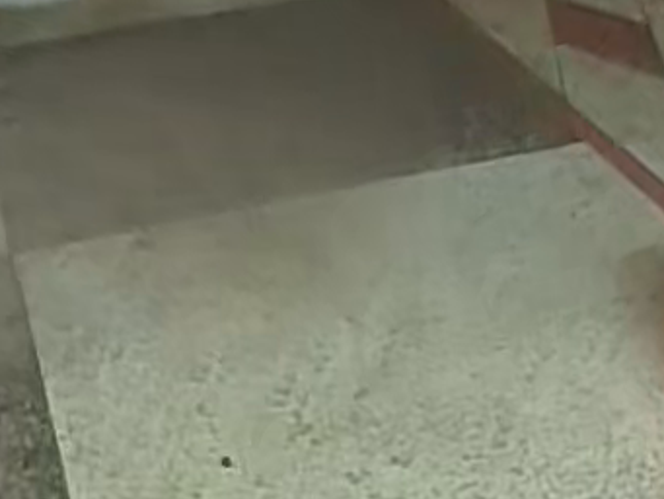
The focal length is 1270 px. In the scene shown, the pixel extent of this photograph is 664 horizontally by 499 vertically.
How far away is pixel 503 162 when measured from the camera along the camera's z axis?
2.264 metres

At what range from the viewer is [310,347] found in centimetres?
183.2

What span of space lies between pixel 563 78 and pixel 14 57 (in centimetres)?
108.2

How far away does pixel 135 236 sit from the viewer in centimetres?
208.3

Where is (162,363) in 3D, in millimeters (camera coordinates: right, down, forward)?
(-235, 161, 1771)

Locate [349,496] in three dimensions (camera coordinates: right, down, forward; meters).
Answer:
(0.023, 0.317, 1.604)

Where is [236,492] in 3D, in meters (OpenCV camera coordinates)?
(-0.122, 0.313, 1.611)

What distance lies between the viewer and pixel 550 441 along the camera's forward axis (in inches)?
65.84

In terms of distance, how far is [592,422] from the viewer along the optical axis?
1702 millimetres

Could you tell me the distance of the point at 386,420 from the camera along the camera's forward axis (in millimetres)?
1712

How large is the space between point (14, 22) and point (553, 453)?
1.627 meters

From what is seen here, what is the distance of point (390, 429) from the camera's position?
5.562ft

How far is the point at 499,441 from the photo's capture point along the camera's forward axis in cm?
166.7

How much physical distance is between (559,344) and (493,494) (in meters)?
0.328

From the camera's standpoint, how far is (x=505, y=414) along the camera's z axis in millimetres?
1706
